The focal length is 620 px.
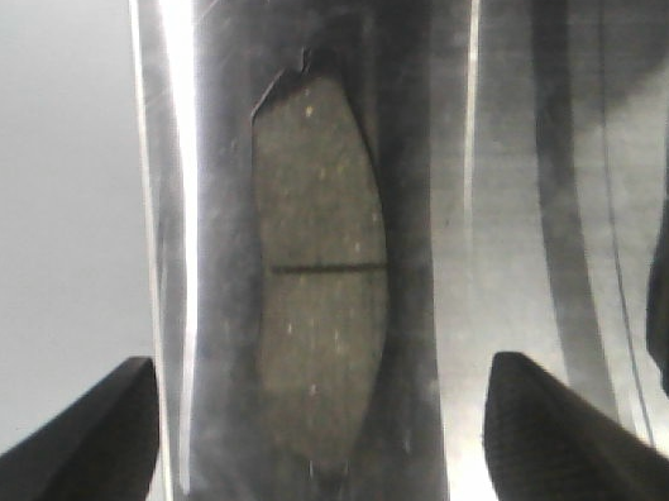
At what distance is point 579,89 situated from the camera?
0.656ft

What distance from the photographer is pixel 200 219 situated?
0.665ft

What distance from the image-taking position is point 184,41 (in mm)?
207

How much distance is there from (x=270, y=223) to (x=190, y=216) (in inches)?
1.05

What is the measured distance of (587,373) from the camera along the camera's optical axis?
0.641ft

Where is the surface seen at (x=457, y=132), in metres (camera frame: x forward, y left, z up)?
(0.198, -0.039, 0.038)

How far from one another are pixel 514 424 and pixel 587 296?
0.12 m

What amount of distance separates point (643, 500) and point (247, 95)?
0.555ft

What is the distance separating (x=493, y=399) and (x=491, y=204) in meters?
0.10

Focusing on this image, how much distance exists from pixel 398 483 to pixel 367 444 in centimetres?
1.7

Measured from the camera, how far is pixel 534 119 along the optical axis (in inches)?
7.92

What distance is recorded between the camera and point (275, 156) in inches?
7.90

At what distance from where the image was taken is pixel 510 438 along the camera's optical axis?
9.8 centimetres

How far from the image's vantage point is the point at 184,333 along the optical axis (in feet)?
0.67

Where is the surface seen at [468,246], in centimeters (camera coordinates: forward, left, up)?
(19.8, -4.2, 0.1)

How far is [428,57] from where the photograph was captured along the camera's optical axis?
0.647 ft

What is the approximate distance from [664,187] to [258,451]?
15.0 centimetres

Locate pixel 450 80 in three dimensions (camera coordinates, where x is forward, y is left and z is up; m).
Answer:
(0.197, -0.037, 0.054)
